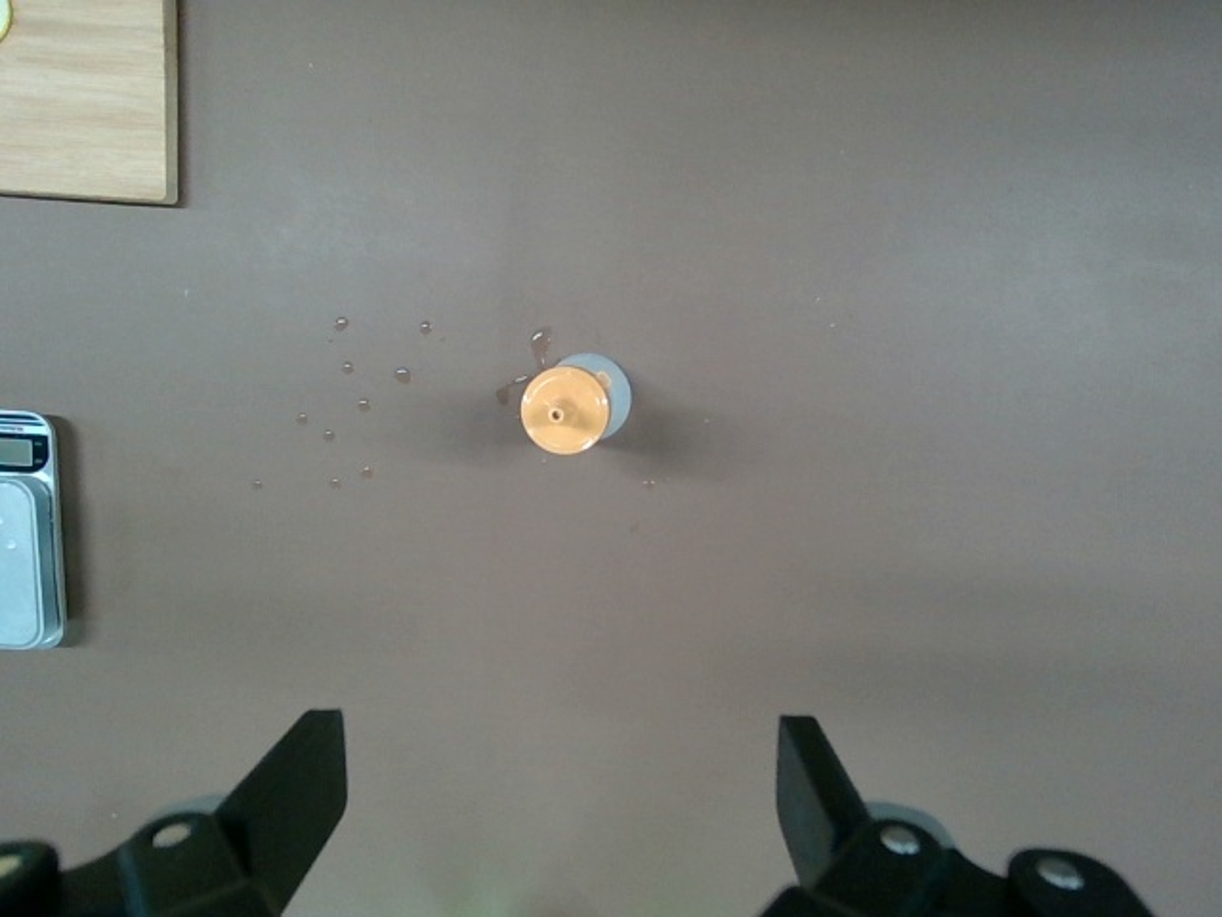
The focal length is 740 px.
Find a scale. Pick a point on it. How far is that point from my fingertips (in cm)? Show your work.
Where the fingertips would meet: at (567, 731), depth ≈ 16.4 cm
Scale: at (29, 532), depth ≈ 59.8 cm
Ahead = object depth - fingertip depth = 59.8 - 16.4 = 43.4 cm
Right of the fingertips ≈ -46.9 cm
Down from the fingertips ≈ -0.2 cm
Straight-line distance = sqrt(ahead^2 + right^2 + down^2) = sqrt(43.4^2 + (-46.9)^2 + (-0.2)^2) = 63.9 cm
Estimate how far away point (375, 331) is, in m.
0.600
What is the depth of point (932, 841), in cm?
10.2
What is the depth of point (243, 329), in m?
0.605
